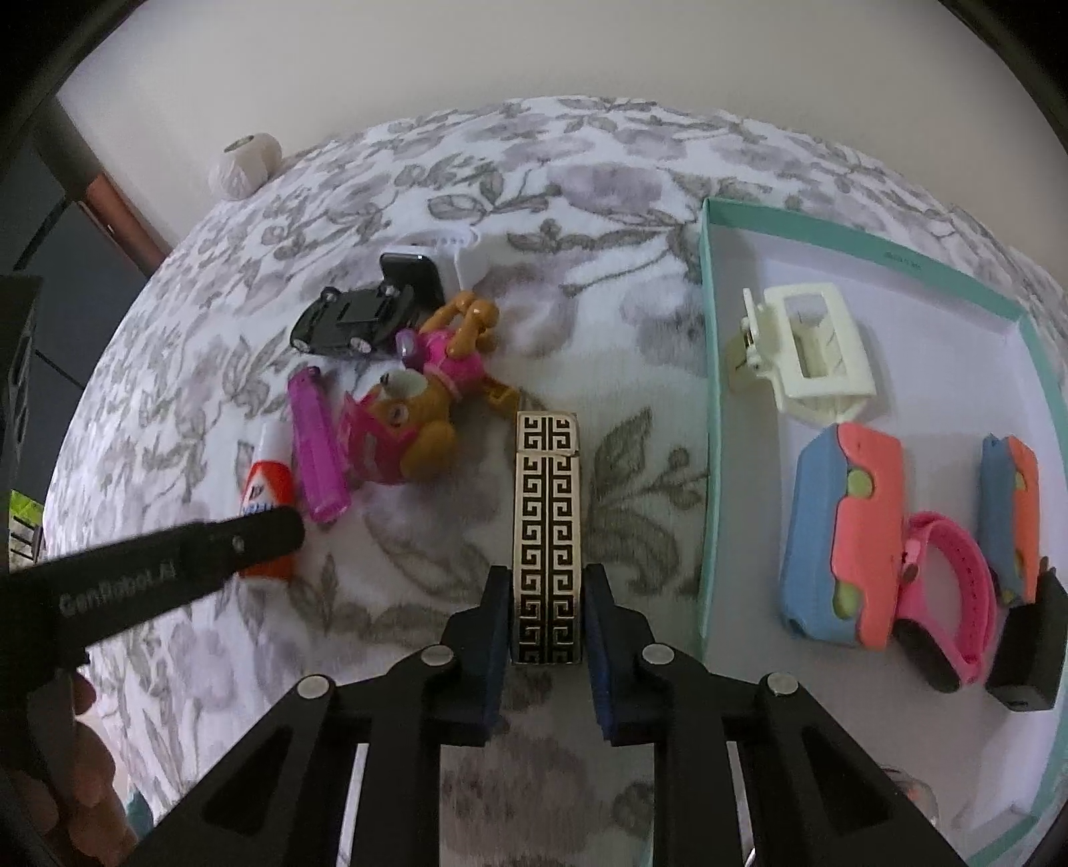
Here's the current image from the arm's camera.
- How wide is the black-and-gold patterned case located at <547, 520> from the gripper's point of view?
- 2.0 cm.
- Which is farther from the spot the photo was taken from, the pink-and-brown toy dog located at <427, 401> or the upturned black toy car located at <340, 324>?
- The upturned black toy car.
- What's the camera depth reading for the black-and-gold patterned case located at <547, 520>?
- 12.1 cm.
